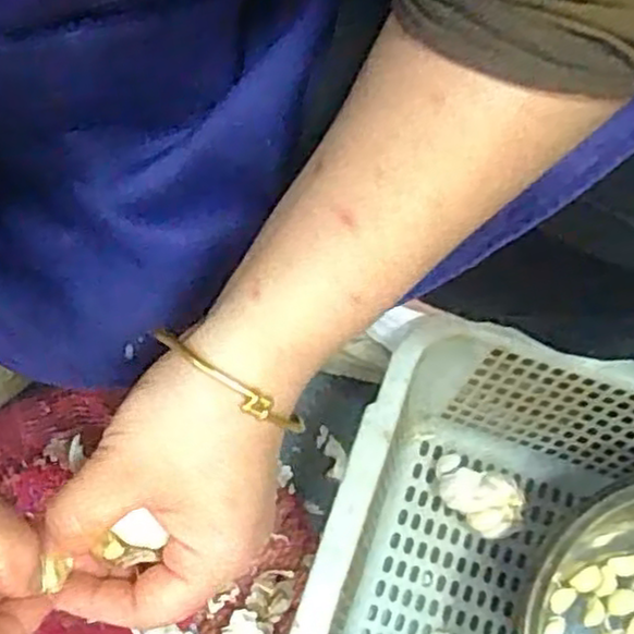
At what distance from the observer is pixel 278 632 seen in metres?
0.551

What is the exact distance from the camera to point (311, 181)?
0.293 metres

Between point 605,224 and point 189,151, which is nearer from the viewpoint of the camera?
point 605,224

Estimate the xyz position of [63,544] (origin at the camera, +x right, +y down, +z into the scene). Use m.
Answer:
(-0.095, 0.085, 0.270)

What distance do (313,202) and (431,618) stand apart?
469 millimetres

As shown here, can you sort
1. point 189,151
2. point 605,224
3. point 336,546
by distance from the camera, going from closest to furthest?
point 605,224, point 189,151, point 336,546

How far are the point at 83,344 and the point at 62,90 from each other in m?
0.123

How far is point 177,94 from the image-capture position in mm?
387

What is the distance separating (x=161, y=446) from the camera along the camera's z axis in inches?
10.43

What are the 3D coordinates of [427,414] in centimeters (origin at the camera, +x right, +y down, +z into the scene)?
(9.0, 8.6, 67.5)

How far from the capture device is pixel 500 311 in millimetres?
543

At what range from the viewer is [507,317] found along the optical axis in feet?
1.780

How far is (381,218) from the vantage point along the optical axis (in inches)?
10.76

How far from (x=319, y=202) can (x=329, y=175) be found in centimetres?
1.1

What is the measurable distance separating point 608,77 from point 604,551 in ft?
1.706

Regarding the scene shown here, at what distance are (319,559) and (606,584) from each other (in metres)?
0.286

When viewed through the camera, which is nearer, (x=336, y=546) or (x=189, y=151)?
(x=189, y=151)

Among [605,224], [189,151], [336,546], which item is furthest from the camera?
[336,546]

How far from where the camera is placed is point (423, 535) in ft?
2.159

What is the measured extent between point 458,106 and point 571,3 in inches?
1.55

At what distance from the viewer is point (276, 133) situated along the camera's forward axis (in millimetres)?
399

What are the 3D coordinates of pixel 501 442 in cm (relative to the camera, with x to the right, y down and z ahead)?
(15.4, 11.2, 68.9)
